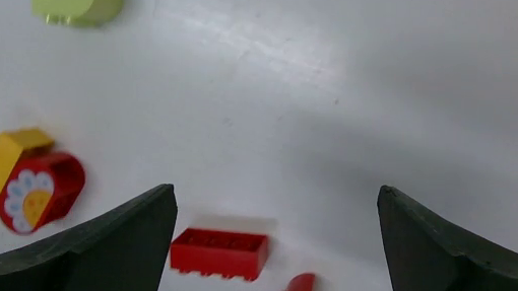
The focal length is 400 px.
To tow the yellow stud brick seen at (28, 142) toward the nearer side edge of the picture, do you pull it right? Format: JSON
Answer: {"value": "no"}
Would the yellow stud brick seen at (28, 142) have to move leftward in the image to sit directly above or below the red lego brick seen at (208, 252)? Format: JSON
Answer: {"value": "no"}
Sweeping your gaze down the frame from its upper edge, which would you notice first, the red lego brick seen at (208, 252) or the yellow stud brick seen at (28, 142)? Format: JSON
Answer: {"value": "the yellow stud brick"}
